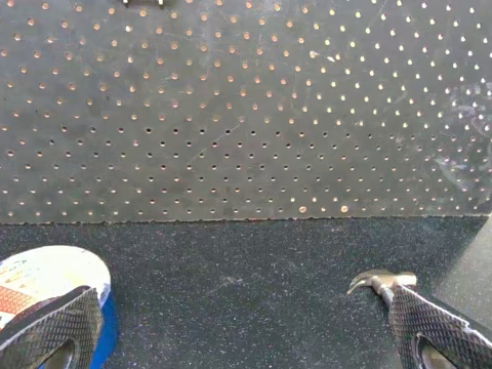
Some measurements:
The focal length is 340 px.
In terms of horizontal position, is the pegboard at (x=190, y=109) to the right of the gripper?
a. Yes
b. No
b

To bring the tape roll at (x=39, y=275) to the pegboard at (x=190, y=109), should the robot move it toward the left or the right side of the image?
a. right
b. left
a

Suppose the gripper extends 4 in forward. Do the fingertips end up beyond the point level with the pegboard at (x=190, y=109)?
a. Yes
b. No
b

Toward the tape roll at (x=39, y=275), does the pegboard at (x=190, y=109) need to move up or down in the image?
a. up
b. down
b

